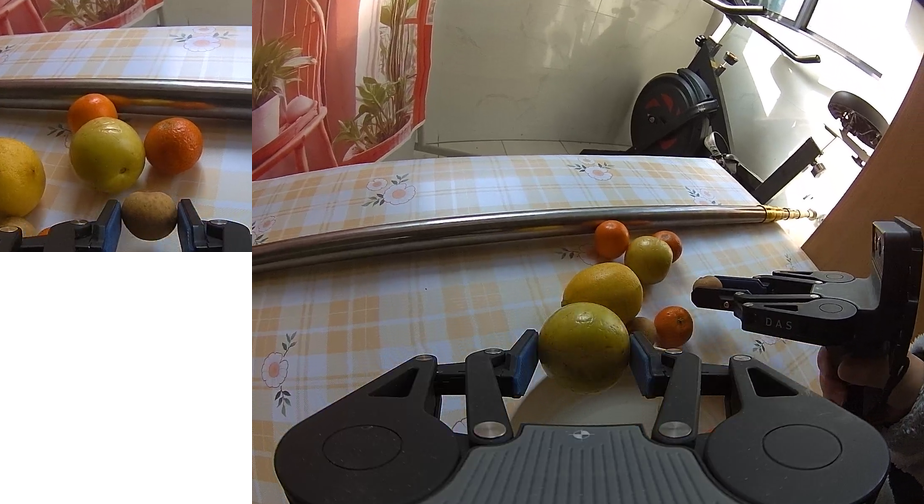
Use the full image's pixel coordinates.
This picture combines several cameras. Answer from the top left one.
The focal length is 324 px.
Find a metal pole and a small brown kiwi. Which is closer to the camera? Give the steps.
Metal pole: at (250, 99), depth: about 21.7 cm
Small brown kiwi: at (150, 215), depth: about 13.7 cm
Compare the depths: 13.7 < 21.7
Closer to the camera: small brown kiwi
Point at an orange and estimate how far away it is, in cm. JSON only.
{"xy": [174, 145], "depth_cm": 19.4}
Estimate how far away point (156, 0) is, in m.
1.137
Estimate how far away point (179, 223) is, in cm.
12.9
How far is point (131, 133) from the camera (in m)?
0.191
